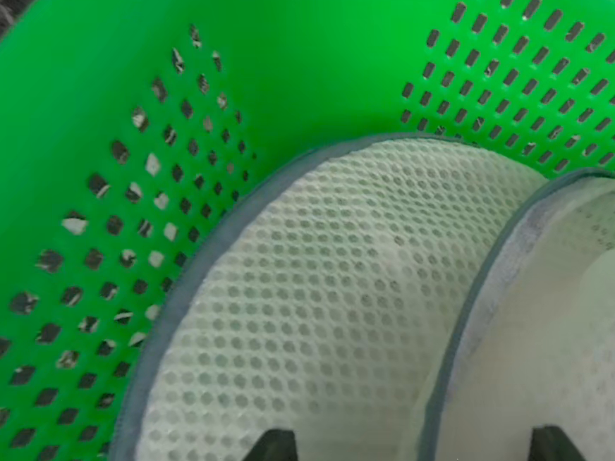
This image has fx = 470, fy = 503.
> Ranking point (125, 430) and point (417, 155) by distance from the camera, which comes out farther?
A: point (125, 430)
B: point (417, 155)
B
> camera to point (188, 182) distance pls
A: 6.4 centimetres
B: 14.1 centimetres
B
> Next: depth of point (433, 58) minus depth of point (69, 316).
A: 0.5 centimetres
B: 1.0 centimetres
C: 1.8 centimetres
D: 3.5 centimetres
D
